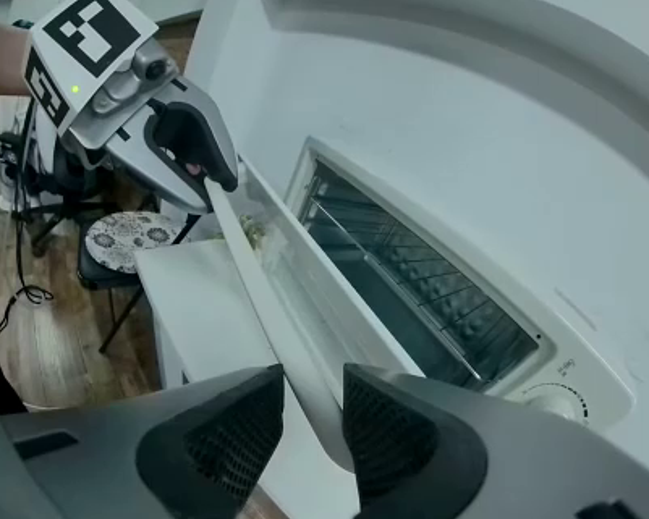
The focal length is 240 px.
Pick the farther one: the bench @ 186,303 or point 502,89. point 502,89
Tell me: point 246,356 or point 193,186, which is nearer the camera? point 193,186
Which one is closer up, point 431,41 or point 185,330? point 185,330
